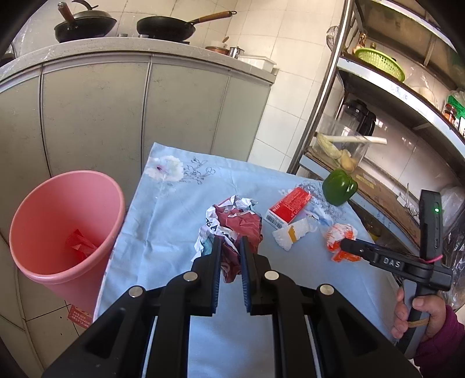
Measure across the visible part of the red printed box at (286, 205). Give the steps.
True size: about 3.9 cm
Edge pixels: (280, 199), (296, 215)
Size in the image = sqrt((296 - 280)^2 + (215 - 199)^2) = 23 px
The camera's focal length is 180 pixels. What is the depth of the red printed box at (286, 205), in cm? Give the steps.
Distance from the camera = focal length * true size / size in the image = 180 * 3.9 / 23 = 30.5 cm
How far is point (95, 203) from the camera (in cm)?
27.3
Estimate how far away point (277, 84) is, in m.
0.920
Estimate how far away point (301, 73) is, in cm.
79.1
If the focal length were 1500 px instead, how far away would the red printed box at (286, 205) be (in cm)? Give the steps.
Distance from the camera = focal length * true size / size in the image = 1500 * 3.9 / 23 = 254.3 cm
